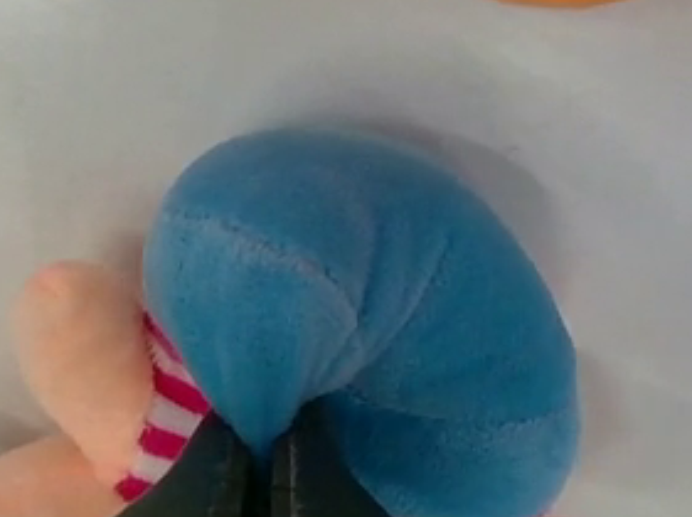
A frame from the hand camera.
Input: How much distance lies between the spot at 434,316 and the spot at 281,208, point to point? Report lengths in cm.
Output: 2.6
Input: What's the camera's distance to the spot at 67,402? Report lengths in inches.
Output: 6.0
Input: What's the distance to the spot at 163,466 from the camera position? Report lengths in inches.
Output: 5.9
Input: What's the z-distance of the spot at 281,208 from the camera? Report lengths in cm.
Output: 12.9
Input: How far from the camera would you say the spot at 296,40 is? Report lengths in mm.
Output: 167
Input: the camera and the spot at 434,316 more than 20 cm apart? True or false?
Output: false
